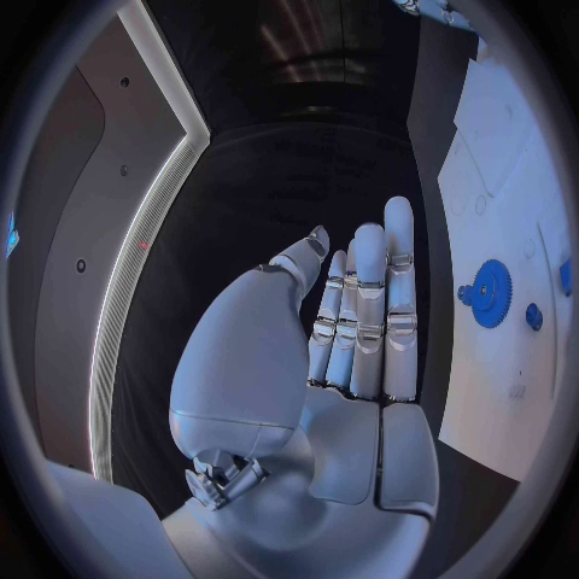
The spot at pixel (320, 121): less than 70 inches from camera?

Yep

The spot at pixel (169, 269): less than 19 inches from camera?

Nope

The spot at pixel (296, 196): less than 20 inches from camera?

Nope

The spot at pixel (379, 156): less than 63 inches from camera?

Yep

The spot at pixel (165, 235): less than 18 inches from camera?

Nope

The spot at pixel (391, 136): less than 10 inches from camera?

Nope

